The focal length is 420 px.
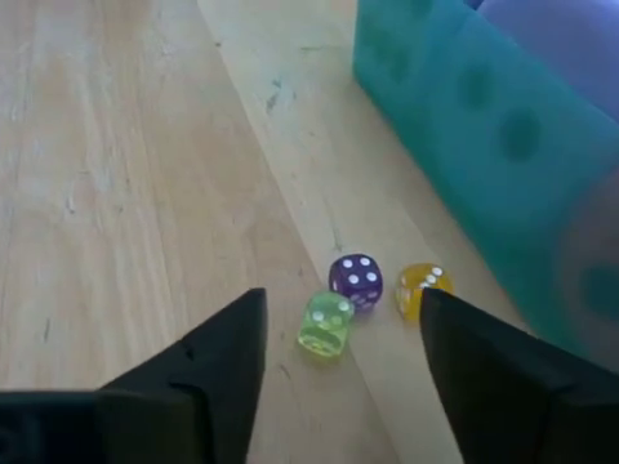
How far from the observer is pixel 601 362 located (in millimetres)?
120

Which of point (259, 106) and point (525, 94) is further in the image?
point (259, 106)

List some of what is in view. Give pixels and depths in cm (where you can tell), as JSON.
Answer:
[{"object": "purple die", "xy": [355, 280], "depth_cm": 12.8}, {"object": "green die", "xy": [325, 326], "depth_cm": 11.5}, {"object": "yellow die", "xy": [417, 290]}]

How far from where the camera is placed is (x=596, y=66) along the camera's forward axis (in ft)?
0.391

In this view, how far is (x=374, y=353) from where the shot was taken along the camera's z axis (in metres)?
0.127

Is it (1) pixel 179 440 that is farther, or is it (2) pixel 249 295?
(2) pixel 249 295

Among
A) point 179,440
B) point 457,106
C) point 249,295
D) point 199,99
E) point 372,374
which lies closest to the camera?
point 179,440

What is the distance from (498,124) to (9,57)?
0.227m

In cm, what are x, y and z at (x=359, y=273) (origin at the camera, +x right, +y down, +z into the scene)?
(1.5, 1.3, 12.9)

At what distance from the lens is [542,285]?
0.136 m

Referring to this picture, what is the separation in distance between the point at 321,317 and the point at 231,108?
0.409 ft

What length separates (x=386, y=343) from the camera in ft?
0.426

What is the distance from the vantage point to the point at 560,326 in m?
0.131

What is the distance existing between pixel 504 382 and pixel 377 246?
0.089m

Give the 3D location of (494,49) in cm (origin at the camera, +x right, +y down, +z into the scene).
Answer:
(6.2, -6.1, 14.0)

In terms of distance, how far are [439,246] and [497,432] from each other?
3.75 inches

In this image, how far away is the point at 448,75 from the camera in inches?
6.42

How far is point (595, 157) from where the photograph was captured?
0.115 meters
